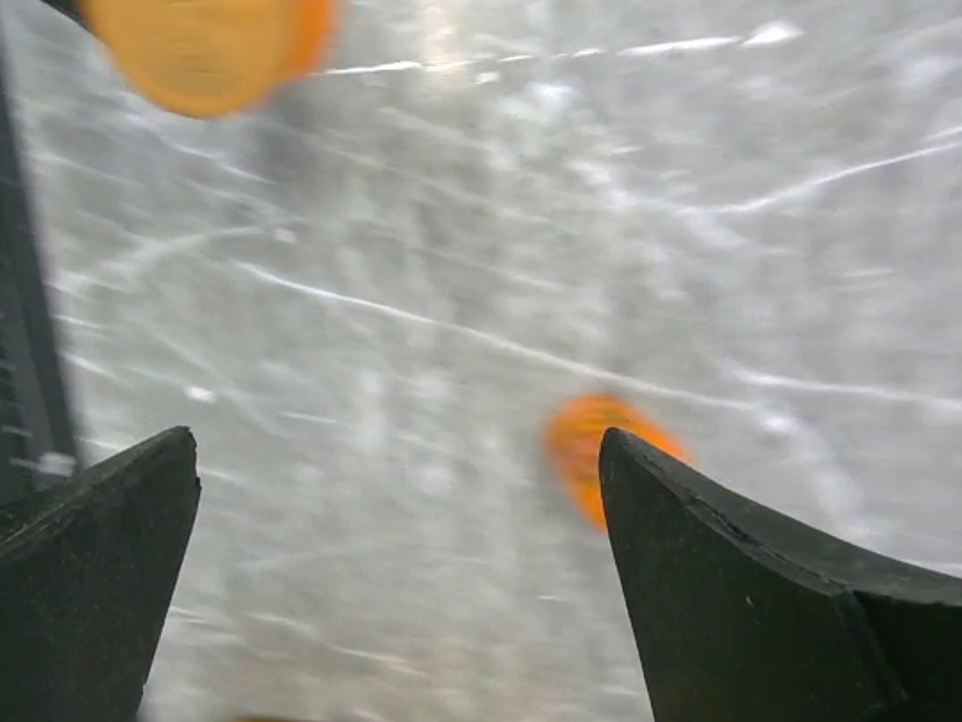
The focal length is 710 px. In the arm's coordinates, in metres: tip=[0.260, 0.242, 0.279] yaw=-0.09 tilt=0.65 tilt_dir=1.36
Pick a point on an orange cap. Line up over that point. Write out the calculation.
Orange cap: at (206, 18)
Where the gripper would land: (376, 285)
Offset right in the picture ~ -0.036 m
Offset up in the picture ~ 0.085 m
Picture right, in the arm's axes = (cos(yaw), sin(yaw)) = (cos(-0.09), sin(-0.09)) = (0.996, -0.090)
Picture up, in the arm's axes = (-sin(yaw), cos(yaw)) = (0.090, 0.996)
Move = offset right * picture right + offset up * picture up = -0.036 * (0.996, -0.090) + 0.085 * (0.090, 0.996) = (-0.028, 0.088) m
Goal = tip + move = (0.260, 0.242) + (-0.028, 0.088) = (0.232, 0.330) m
Distance to move = sqrt((-0.028)**2 + 0.088**2) = 0.092 m
Lined up already (within 0.02 m)? 0.092 >= 0.02, so no
